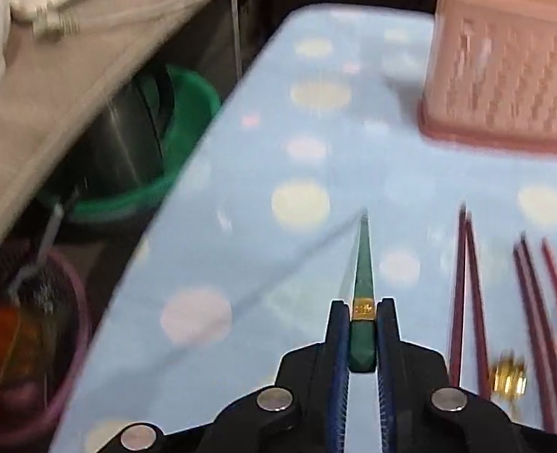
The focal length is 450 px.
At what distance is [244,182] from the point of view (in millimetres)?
365

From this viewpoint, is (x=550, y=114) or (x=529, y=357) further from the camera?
(x=550, y=114)

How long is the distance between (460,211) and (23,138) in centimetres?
36.1

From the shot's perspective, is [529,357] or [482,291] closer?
[529,357]

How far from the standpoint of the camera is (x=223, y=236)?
1.096ft

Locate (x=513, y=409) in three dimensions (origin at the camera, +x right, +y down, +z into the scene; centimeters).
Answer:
(14.2, 11.9, 23.5)

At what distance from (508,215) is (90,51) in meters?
0.415

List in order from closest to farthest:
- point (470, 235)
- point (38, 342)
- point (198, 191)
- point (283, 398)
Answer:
point (283, 398) < point (470, 235) < point (198, 191) < point (38, 342)

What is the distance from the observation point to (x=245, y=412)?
0.075m

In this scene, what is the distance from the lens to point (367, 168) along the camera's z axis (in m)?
0.368

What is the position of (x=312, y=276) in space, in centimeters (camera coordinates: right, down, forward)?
(2.3, 3.4, 30.9)

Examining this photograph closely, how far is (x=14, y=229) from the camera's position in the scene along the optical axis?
0.611 metres

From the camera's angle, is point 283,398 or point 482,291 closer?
point 283,398

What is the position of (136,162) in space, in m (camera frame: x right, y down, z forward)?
(-0.215, -0.091, 0.638)

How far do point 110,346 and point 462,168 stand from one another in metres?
0.315

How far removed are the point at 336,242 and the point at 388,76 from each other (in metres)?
0.227

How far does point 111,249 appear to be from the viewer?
644mm

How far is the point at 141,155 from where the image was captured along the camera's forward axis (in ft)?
2.115

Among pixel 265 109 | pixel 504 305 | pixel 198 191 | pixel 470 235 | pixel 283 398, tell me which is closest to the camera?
pixel 283 398

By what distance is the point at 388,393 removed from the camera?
0.269ft

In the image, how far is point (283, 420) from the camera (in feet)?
0.244

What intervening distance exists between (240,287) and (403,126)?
0.217 meters

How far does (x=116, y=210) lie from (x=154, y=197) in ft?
0.184
